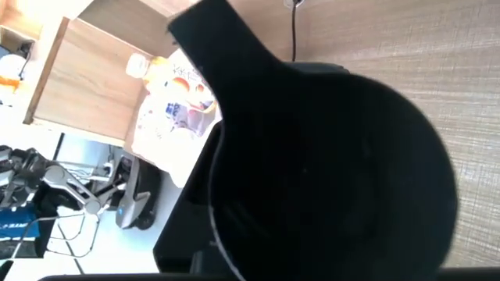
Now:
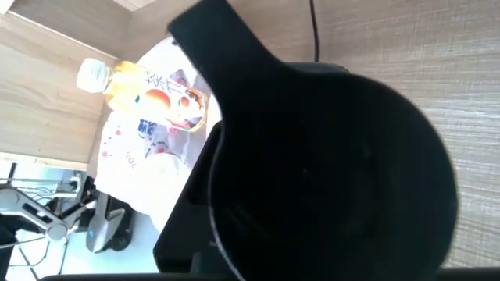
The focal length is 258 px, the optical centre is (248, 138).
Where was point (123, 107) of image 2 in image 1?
[155, 91]
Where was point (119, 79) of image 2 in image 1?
[154, 69]
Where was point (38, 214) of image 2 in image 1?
[78, 190]
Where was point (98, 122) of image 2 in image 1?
[135, 107]
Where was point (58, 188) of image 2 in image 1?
[93, 172]
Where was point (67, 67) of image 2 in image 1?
[114, 61]
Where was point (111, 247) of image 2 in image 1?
[136, 225]
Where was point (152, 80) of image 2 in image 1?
[177, 70]
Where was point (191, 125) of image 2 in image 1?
[205, 107]
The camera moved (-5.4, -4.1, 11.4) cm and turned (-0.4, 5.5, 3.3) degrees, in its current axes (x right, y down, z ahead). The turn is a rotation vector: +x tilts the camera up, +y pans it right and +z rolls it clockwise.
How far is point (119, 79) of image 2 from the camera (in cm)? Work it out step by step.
Same point in image 1: (154, 69)
Lens distortion: small
Without the rotation = (154, 69) rotated by (0.4, -5.5, -3.3) degrees = (121, 71)
Shift in y = 71 - 79 = -8 px, too small to triangulate
Estimated depth ≈ 32.1 cm
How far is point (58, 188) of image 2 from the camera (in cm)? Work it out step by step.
Same point in image 1: (93, 172)
Lens distortion: small
Without the rotation = (93, 172) rotated by (0.4, -5.5, -3.3) degrees = (60, 183)
Shift in y = 183 - 188 = -5 px, too small to triangulate
Estimated depth ≈ 253.5 cm
